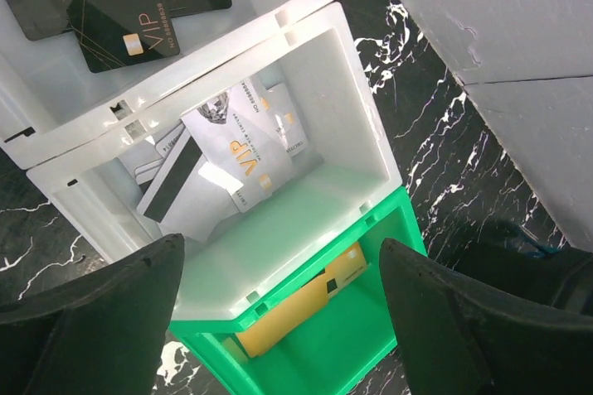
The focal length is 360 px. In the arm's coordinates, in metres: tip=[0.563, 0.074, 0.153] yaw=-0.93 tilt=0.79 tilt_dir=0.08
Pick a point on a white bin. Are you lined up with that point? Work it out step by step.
White bin: pixel (285, 229)
Spot straight below the gripper: (202, 192)
Offset right in the image ≈ 0.042 m
Offset up in the image ≈ -0.020 m
Image right, in the arm's axes = (cos(yaw), sin(yaw)) = (cos(-0.93), sin(-0.93)) = (0.598, -0.802)
Image up, in the arm's axes = (-sin(yaw), cos(yaw)) = (0.802, 0.598)
Move = offset right × image right + offset up × image up = 0.042 × (0.598, -0.802) + (-0.020) × (0.802, 0.598) = (0.009, -0.046) m
Goal = tip + move = (0.563, 0.074) + (0.009, -0.046) = (0.572, 0.028) m
Length of the move = √(0.009² + (-0.046)²) = 0.047 m
Lined up (within 0.02 m)? 0.047 ≥ 0.02, so no
